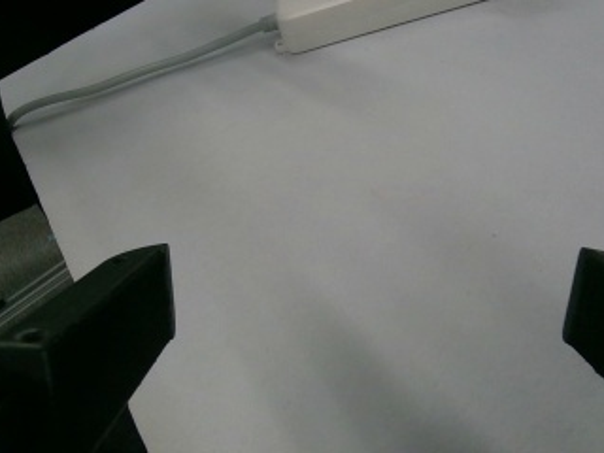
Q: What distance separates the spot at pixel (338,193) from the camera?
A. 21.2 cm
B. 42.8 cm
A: A
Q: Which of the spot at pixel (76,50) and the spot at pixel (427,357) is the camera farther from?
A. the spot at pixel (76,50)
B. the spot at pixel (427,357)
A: A
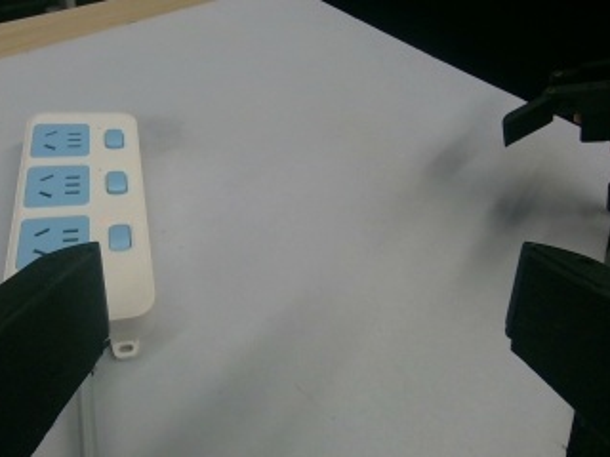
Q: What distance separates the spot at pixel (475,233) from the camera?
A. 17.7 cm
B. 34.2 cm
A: B
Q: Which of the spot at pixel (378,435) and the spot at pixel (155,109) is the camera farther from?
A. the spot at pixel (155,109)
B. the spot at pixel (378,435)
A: A
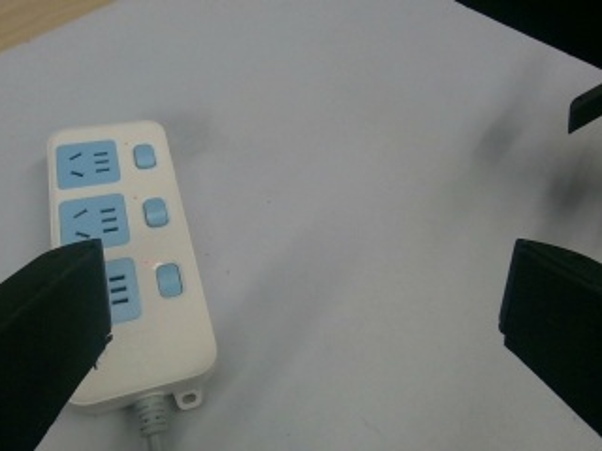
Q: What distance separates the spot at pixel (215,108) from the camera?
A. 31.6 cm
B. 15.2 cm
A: A
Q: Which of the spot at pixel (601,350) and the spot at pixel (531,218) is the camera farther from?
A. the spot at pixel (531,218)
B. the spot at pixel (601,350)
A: A
